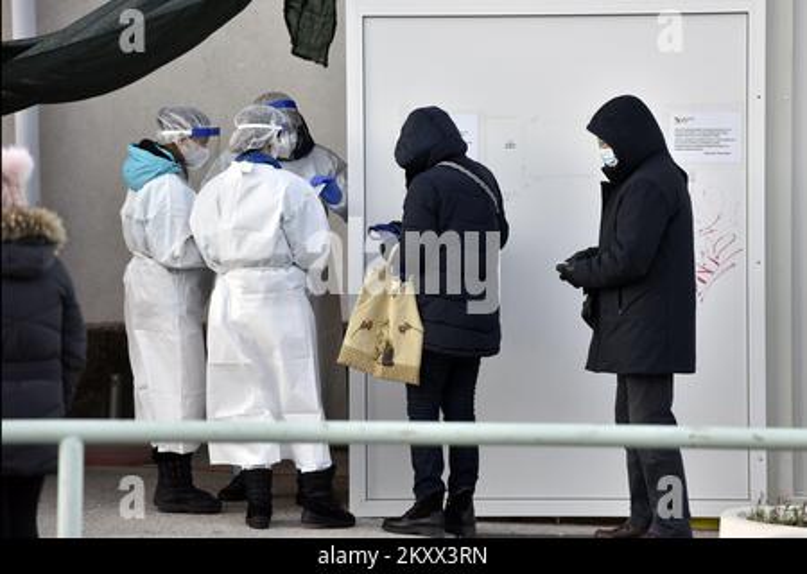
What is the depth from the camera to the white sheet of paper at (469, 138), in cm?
1553.8
